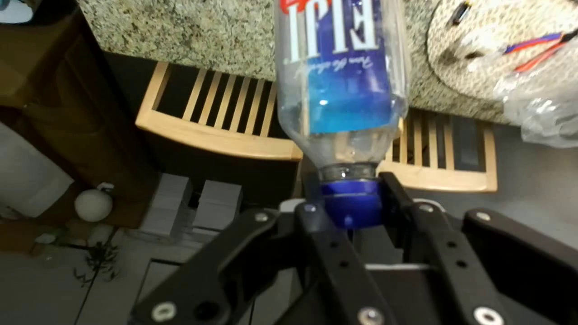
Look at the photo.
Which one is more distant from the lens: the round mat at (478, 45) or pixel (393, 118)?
Looks like the round mat at (478, 45).

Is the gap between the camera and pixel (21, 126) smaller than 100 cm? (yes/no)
No

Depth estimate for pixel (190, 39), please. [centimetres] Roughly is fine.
It's about 71 cm away.

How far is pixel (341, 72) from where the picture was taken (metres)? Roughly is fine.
The camera is 0.14 m from pixel (341, 72).

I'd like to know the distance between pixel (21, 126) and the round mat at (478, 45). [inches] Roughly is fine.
~97 in

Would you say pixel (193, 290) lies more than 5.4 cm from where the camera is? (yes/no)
Yes

